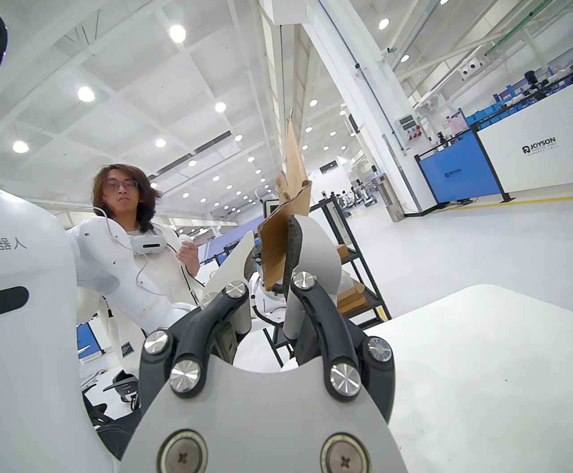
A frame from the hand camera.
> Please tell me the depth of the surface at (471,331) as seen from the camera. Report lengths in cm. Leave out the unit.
38.9
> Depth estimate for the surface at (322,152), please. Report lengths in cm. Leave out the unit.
519.9
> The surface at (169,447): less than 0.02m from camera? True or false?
false
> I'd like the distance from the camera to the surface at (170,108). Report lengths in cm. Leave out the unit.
363.5
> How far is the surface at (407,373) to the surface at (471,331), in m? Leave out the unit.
0.157
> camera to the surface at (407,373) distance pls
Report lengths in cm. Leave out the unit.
38.5
